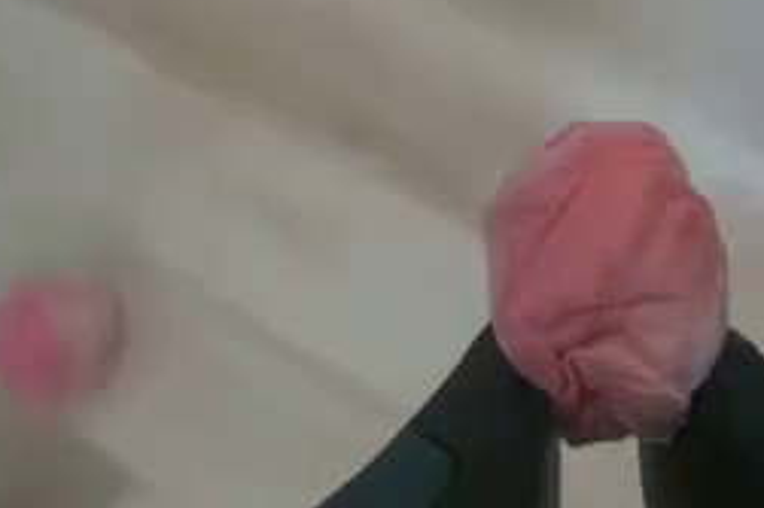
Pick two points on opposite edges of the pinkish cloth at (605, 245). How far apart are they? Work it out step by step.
Real size: about 3.1 cm
Endpoints: (600, 122), (613, 439)
Apparent size = sqrt((613 - 600)^2 + (439 - 122)^2) = 317 px
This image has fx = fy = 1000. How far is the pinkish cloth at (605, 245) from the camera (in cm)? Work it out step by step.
Distance from the camera = focal length * real size / apparent size = 1000 * 3.1 / 317 = 9.8 cm
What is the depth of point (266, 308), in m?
0.237
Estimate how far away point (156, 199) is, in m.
0.248
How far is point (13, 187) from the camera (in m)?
0.256
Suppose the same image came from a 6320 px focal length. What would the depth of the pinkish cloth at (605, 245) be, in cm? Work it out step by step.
Distance from the camera = focal length * real size / apparent size = 6320 * 3.1 / 317 = 61.8 cm
